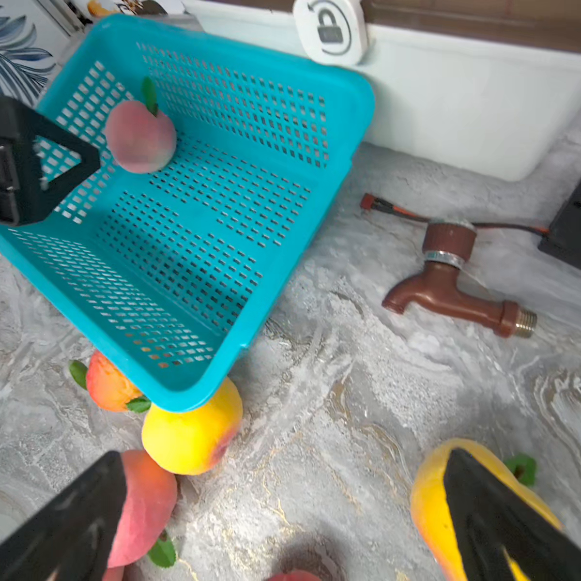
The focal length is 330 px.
<question>What is the true 3D distance from the pink peach at pixel x=139, y=135 to the brown tap at pixel x=456, y=292, in inches? Digits only.</question>
<answer>14.3</answer>
<question>Which is closest to the camera between the brown tap at pixel x=456, y=292 and the pink peach at pixel x=139, y=135?</question>
<answer>brown tap</answer>
<question>Is the width of the pink peach at pixel x=139, y=135 above 1.7 inches?</question>
<answer>Yes</answer>
